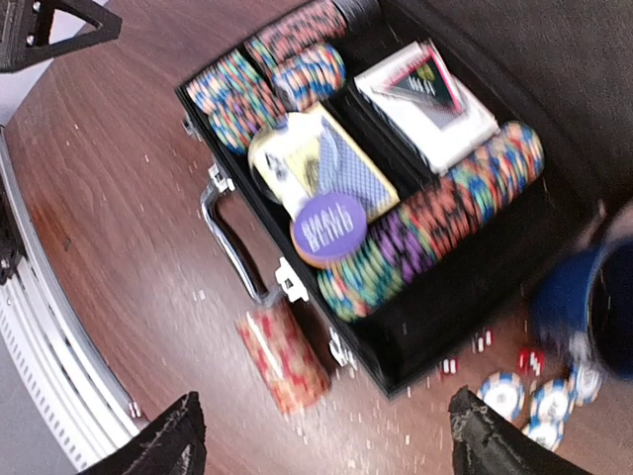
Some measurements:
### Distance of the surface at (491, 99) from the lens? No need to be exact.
21 cm

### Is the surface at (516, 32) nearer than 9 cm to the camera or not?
no

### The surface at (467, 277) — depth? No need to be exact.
22 cm

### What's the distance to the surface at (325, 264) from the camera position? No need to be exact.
20 cm

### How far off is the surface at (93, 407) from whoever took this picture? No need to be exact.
25 cm

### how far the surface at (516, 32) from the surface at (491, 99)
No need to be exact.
6 cm

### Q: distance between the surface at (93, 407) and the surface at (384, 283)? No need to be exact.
31 cm

